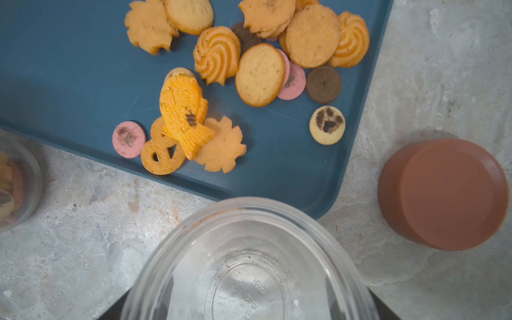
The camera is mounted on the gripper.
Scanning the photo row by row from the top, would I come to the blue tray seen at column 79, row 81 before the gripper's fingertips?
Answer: Yes.
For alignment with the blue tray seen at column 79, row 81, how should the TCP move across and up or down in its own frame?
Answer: The sideways and vertical offset from the gripper's axis to the blue tray seen at column 79, row 81 is 16 centimetres left and 8 centimetres up.
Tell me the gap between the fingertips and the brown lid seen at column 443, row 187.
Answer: Right now, the brown lid seen at column 443, row 187 is 17 centimetres from the gripper tips.
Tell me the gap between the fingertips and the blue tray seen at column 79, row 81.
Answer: Right now, the blue tray seen at column 79, row 81 is 22 centimetres from the gripper tips.
